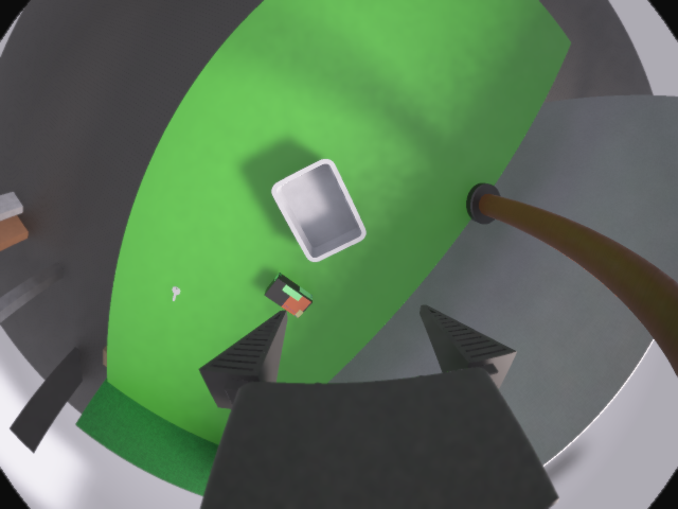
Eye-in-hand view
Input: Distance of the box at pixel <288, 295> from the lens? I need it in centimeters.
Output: 47.5 centimeters
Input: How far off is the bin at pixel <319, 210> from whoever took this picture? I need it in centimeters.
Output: 45.2 centimeters
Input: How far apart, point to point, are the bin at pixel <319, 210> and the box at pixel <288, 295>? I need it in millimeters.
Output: 174 millimeters
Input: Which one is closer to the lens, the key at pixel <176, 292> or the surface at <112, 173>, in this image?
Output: the key at pixel <176, 292>
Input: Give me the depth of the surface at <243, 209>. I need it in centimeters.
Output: 44.0 centimeters
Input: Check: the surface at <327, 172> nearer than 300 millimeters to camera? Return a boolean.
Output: false
